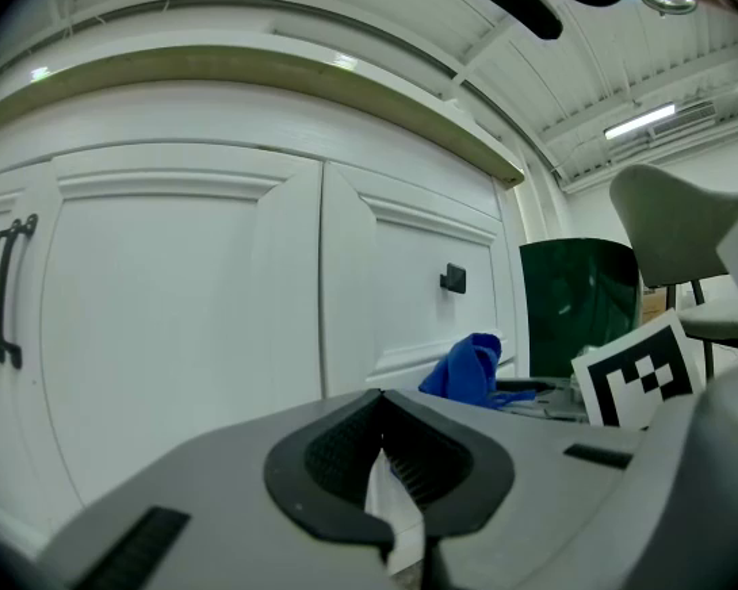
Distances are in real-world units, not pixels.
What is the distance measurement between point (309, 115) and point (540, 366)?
0.835 m

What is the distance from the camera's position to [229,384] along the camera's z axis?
119 mm

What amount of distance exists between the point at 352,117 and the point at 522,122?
296.4 cm

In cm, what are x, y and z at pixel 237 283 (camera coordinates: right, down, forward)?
(-9.1, -0.8, 12.9)

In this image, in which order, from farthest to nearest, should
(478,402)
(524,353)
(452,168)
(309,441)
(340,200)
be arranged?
(524,353), (452,168), (340,200), (478,402), (309,441)

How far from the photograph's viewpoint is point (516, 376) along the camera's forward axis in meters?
0.264

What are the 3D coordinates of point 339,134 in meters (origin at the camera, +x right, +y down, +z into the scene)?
(-0.032, -0.162, 0.174)

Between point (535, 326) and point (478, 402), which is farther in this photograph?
point (535, 326)

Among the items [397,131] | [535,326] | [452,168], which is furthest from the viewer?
[535,326]

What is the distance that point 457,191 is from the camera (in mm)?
243

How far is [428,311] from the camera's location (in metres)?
0.203

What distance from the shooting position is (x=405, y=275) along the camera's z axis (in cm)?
19.4

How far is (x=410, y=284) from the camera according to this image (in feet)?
0.642

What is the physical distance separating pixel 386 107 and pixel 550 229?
121.95 inches

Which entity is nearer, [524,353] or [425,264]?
[425,264]

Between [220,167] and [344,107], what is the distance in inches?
6.03

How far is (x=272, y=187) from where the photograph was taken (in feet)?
0.468

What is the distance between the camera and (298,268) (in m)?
0.146

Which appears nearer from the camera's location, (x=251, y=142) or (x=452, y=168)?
(x=251, y=142)

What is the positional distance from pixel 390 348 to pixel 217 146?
0.746 ft

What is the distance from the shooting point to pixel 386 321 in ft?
0.582

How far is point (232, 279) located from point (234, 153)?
0.343 ft

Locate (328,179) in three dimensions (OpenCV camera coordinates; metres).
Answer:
(-0.036, -0.100, 0.162)
